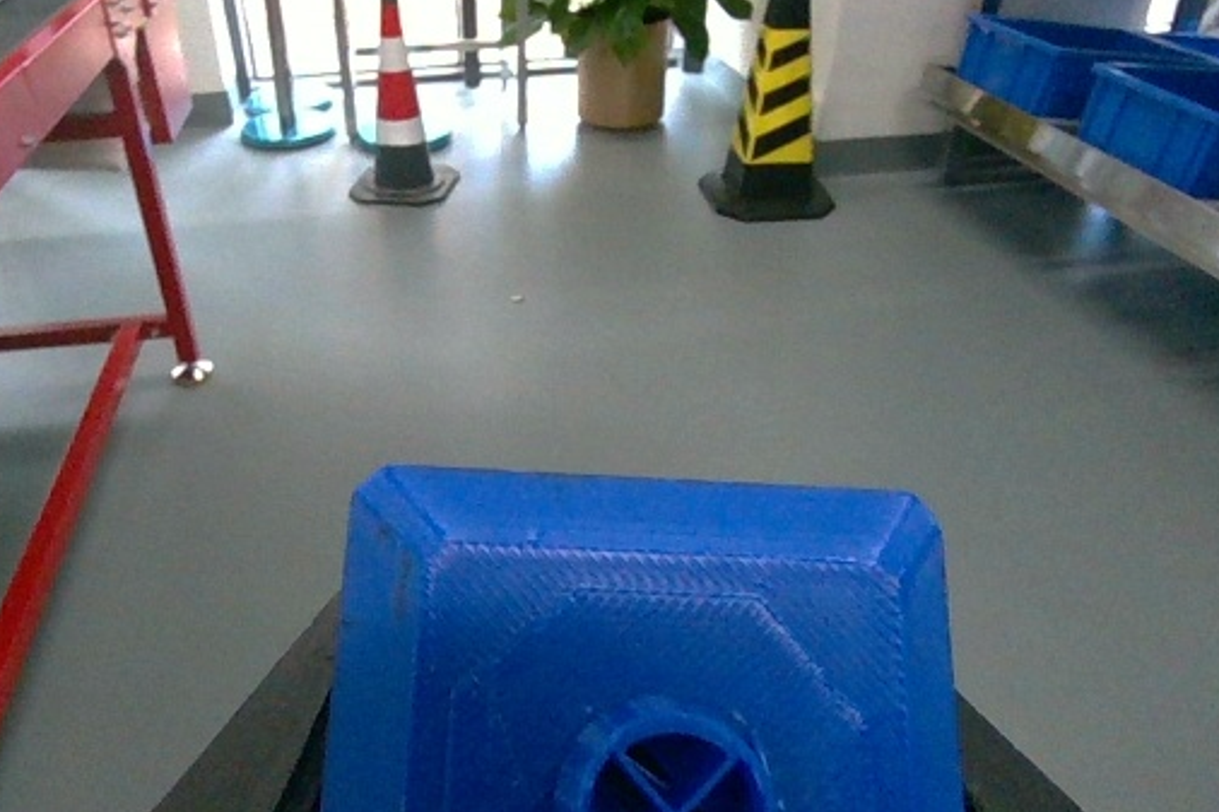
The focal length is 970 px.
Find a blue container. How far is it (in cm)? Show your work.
Location: (639, 707)
Edge pixels: (333, 701), (952, 701)
Size in pixels = 952 - 333 = 619 px
Actual size: about 4.4 cm
Depth = focal length * actual size / size in pixels = 970 * 4.4 / 619 = 6.9 cm
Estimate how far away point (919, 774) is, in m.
0.065
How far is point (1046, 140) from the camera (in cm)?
223.6
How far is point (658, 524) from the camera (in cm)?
6.7
